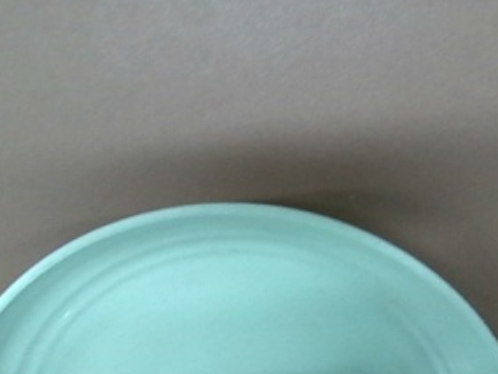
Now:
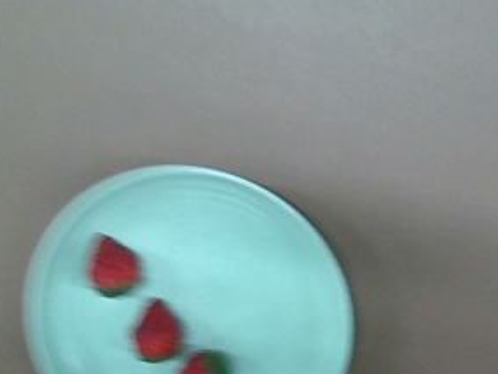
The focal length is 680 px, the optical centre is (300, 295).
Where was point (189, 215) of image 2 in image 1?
[161, 300]
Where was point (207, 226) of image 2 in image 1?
[198, 305]
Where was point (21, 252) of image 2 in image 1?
out of view
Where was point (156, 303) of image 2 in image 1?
out of view
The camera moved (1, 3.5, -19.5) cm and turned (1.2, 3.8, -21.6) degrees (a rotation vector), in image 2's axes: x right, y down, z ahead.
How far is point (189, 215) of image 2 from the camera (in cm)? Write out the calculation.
In image 1: (161, 300)
Lens distortion: small
Corrected for the turn = (161, 300) rotated by (-1.2, -3.8, 21.6) degrees = (120, 253)
Parallax in x = 120 − 189 = -69 px
Pixels from centre = 120 − 300 = -180 px
Depth = (focal length × move right − pixels from centre × move ahead) / parallax = (680 × 1 − (-180) × (-19.5)) / (-69) = (680 − 3510) / (-69) = -2830 / (-69) = 41.0 cm
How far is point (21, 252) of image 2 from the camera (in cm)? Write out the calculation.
In image 1: out of view, so can't triangulate
Depth ≈ 43.2 cm
